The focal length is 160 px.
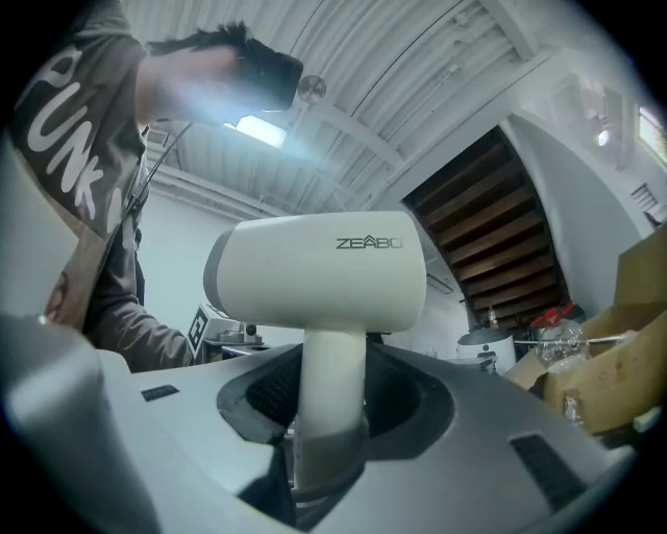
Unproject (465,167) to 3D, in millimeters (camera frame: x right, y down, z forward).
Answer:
(1252, -959, 1097)

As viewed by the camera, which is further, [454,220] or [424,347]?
[424,347]

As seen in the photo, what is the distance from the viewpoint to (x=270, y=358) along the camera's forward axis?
0.231ft

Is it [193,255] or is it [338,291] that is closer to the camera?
[338,291]

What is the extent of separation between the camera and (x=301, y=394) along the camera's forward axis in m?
0.075

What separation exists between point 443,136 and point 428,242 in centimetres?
136.0

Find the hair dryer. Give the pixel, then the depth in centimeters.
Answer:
(318, 276), 7.6 centimeters

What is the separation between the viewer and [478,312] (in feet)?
5.475

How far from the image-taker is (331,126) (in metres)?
1.168

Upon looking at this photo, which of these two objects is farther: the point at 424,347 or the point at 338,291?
the point at 424,347

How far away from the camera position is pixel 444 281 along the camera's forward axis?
3063 millimetres

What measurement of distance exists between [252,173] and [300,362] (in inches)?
89.24

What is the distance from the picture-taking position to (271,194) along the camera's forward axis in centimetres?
198.1

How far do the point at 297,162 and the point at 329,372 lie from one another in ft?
6.391

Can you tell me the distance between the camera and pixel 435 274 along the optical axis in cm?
299.5

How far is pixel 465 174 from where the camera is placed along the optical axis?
1139 millimetres

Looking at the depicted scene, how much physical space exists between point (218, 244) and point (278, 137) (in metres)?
1.520

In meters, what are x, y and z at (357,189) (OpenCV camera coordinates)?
(0.283, -0.943, 1.775)
